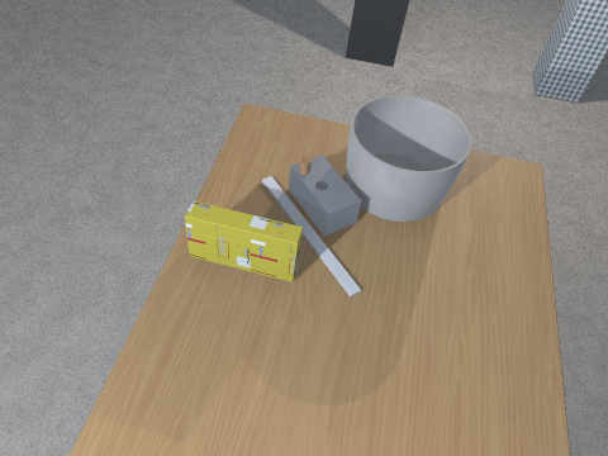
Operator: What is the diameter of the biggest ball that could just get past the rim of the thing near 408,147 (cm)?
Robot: 17.4
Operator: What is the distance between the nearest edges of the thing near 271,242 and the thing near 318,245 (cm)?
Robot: 3.8
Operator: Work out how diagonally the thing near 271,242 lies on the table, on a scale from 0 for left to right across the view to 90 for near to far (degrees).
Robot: 13
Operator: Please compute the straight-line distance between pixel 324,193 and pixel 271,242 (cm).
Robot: 14.6
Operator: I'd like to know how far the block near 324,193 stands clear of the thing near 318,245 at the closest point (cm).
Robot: 1.0
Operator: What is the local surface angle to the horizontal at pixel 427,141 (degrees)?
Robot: 84
